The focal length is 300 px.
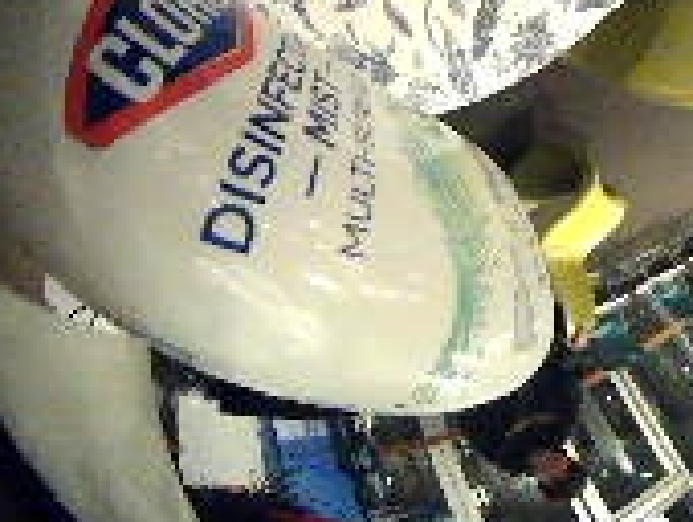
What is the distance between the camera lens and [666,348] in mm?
2574

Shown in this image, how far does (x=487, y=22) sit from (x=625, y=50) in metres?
0.502

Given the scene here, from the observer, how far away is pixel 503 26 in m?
0.250

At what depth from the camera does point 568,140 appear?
4.543 ft

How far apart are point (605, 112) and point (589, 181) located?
2.157 ft

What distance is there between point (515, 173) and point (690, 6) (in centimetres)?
133.6

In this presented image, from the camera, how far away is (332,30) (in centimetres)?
27.7

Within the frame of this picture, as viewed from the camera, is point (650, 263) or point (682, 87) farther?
point (650, 263)

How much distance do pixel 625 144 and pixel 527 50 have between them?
6.678 ft

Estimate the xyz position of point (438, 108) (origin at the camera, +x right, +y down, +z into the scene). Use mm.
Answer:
(110, -193, 351)

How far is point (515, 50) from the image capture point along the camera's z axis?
27.4cm

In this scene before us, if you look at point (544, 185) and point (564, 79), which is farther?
point (544, 185)

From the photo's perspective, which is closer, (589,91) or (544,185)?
(589,91)

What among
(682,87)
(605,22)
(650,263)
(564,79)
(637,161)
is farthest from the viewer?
(650,263)

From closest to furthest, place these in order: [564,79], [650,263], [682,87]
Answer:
[682,87] → [564,79] → [650,263]

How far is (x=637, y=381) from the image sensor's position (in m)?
2.795

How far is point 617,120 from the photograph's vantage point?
4.067ft

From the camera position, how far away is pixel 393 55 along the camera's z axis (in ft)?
0.968

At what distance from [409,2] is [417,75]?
0.091 metres

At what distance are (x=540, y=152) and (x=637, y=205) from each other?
1589 mm

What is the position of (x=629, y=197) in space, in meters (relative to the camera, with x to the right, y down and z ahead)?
(2.330, -0.332, 1.835)

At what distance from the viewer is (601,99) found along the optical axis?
1.140 meters

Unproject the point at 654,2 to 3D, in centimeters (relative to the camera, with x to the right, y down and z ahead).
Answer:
(62.7, -51.0, 25.0)
